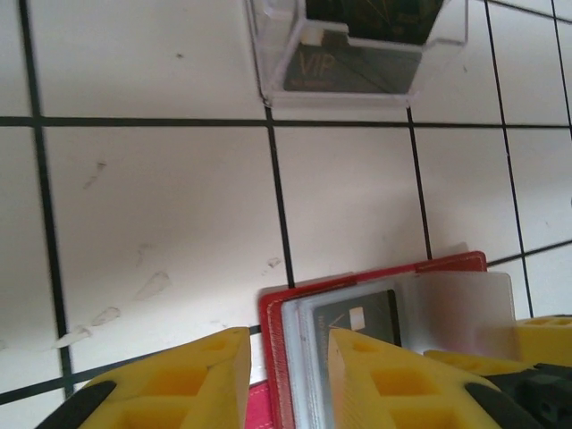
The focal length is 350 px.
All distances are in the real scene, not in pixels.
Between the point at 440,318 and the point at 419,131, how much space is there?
11.7 centimetres

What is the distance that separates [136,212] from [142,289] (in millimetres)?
32

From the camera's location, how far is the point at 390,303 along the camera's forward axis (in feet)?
0.632

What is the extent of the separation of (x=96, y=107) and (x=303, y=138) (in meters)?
0.098

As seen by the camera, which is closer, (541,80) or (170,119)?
(170,119)

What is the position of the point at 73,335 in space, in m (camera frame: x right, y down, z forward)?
(-0.081, 0.046, 0.135)

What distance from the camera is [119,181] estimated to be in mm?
147

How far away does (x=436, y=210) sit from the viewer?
0.752ft

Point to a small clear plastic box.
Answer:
[357, 54]

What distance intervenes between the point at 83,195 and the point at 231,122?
0.072m

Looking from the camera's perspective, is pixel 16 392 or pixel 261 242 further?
pixel 261 242

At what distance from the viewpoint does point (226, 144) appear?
16.9 cm

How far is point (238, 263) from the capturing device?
0.167 meters

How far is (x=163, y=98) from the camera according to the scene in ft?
0.516

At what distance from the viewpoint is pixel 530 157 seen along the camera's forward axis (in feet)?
0.927

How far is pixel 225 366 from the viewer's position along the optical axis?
2.73 inches

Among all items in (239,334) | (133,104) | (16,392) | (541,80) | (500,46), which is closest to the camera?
(239,334)

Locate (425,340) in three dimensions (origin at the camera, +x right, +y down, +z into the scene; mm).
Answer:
(83, 73, 206)

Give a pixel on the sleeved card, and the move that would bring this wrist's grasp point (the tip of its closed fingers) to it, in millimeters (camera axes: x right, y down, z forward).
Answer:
(362, 318), offset (39, 19, 89)
